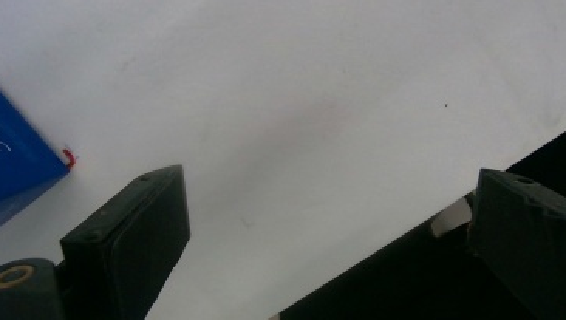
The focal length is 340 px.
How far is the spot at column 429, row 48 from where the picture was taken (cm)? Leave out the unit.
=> 17.9
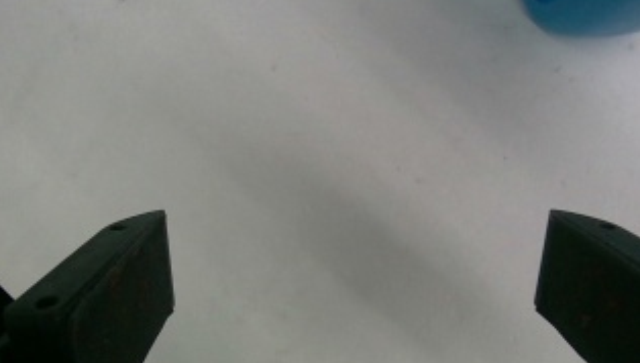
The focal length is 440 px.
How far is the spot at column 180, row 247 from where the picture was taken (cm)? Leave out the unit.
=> 16.8
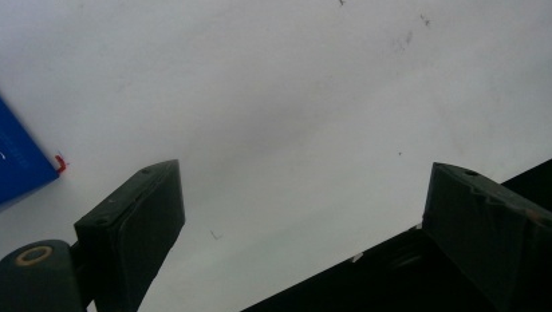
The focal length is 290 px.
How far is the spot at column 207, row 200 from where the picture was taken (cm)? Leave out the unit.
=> 18.5
